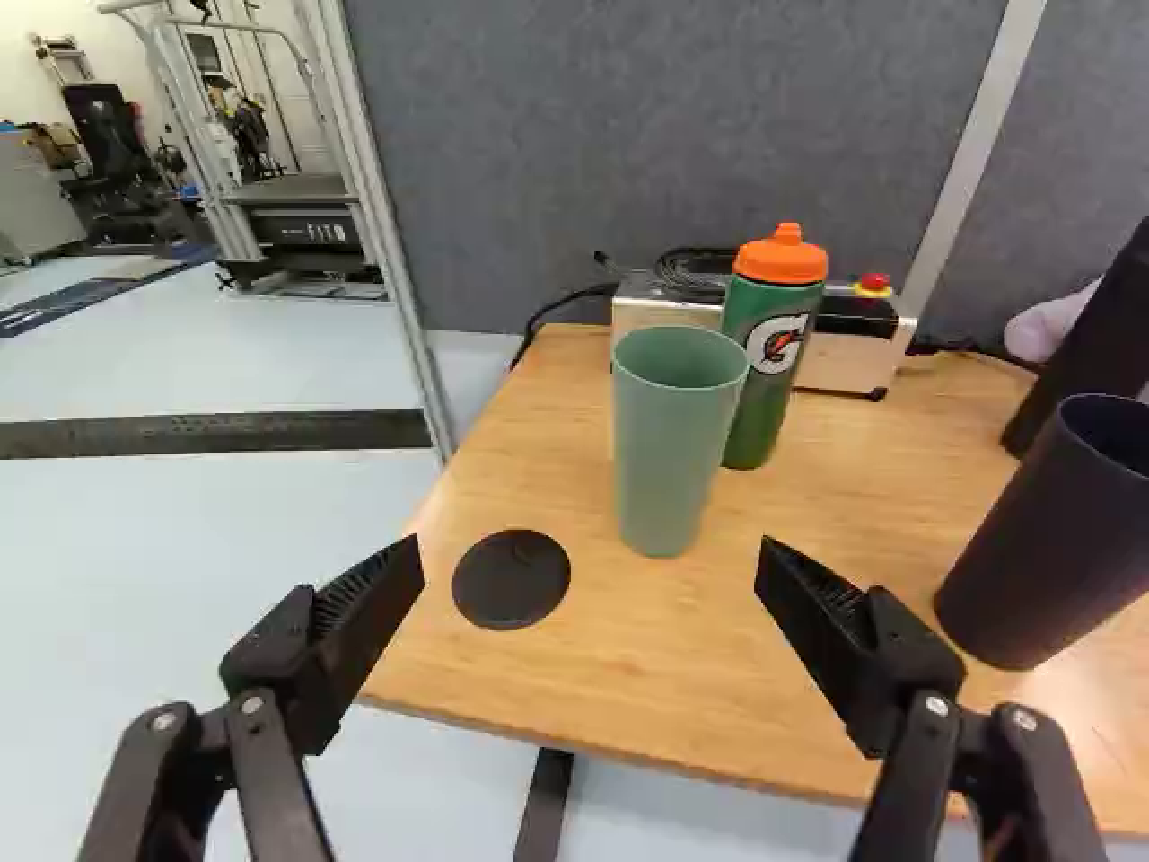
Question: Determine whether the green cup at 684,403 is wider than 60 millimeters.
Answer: Yes.

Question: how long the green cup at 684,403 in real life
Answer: 174 millimeters.

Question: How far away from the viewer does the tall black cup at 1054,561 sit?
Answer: 219 millimeters.

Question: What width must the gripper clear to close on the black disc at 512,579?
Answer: 91 millimeters.

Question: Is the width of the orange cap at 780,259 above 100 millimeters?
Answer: No.

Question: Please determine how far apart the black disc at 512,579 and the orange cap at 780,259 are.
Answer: 319 millimeters.

